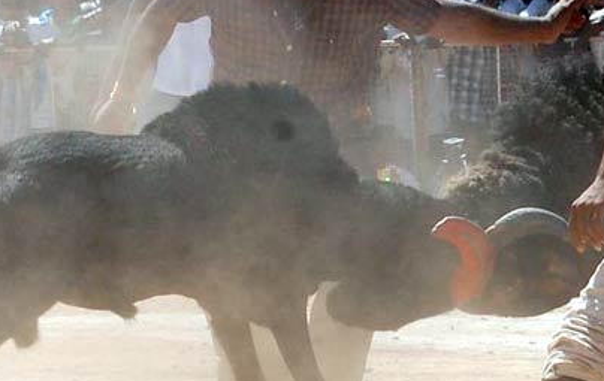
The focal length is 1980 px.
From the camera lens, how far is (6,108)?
47.7ft

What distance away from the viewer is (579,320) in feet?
17.1

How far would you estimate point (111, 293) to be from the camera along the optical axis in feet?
20.7

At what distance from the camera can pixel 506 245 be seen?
6.49m

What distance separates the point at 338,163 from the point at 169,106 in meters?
1.86

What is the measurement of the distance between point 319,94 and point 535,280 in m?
1.15

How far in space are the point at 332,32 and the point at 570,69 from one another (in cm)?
86

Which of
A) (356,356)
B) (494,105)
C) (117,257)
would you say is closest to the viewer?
(117,257)

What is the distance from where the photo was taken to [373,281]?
21.7 feet

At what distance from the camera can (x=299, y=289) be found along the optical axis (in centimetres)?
645

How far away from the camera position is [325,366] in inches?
302

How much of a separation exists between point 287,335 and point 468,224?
2.27 ft

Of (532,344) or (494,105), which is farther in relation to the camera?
(494,105)

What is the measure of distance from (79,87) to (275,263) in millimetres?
7729

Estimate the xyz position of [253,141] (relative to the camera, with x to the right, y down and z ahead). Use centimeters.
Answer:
(-15, -16, 628)

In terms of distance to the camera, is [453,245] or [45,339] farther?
[45,339]

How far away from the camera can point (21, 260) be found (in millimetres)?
6169

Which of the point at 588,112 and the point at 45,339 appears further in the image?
the point at 45,339

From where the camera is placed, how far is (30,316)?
20.4ft

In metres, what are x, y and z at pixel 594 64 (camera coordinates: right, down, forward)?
(1.05, -0.45, 7.10)

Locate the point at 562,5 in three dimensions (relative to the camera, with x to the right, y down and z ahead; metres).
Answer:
(0.91, -0.65, 6.92)

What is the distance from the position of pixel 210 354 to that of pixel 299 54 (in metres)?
3.39

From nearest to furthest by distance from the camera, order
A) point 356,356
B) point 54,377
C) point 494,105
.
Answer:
point 356,356, point 54,377, point 494,105
